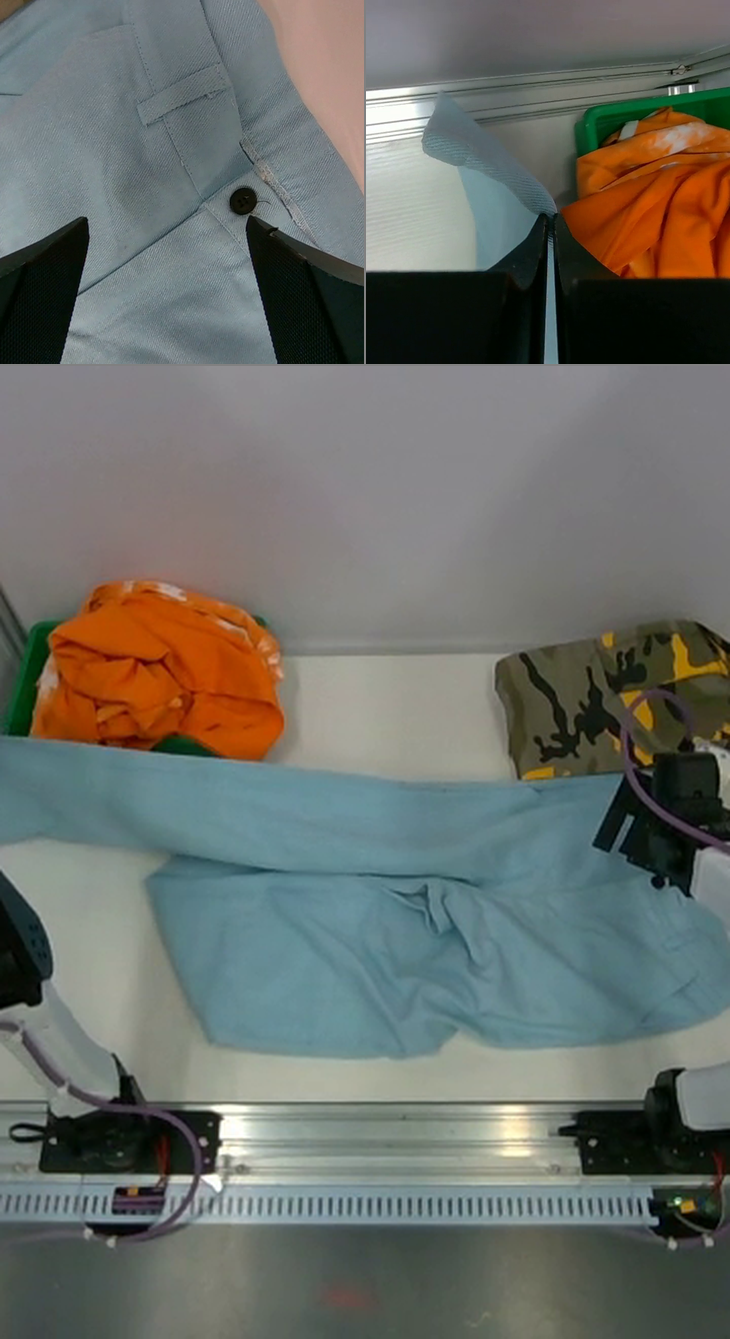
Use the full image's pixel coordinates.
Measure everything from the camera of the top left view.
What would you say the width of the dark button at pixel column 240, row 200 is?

around 1.9cm

